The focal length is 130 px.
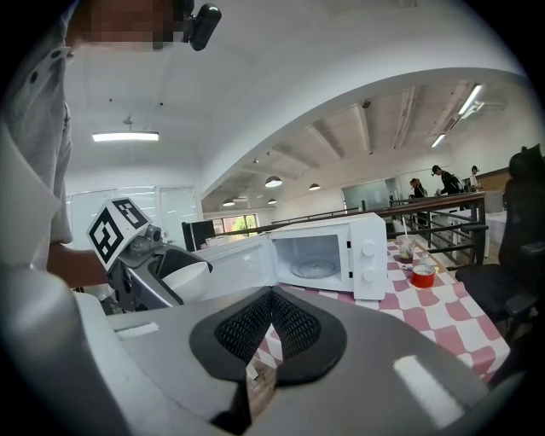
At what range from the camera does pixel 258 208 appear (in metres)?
5.53

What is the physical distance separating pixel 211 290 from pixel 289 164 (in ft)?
15.97

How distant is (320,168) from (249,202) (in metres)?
3.46

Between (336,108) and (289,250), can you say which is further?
(336,108)

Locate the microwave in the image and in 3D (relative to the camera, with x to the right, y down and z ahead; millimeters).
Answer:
(328,254), at (299, 195, 637)

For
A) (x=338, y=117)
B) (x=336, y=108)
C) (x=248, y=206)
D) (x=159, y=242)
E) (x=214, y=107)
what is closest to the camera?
(x=159, y=242)

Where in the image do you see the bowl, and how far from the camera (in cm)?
[186,280], 14.8 cm

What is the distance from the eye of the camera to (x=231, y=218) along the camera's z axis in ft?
17.05

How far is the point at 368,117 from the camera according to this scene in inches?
100.34

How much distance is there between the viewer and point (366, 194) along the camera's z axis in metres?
4.47

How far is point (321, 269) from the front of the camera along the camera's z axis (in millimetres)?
530

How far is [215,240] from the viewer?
1.58m

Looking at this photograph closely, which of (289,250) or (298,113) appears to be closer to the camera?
(289,250)

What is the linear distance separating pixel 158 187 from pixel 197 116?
5.973 feet

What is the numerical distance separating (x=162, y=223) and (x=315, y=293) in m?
3.40

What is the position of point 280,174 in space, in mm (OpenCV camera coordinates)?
(302, -1714, 4924)

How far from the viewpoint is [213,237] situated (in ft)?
5.88

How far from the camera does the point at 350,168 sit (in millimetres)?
4641

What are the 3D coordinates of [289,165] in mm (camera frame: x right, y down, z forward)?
(645, -2007, 4665)
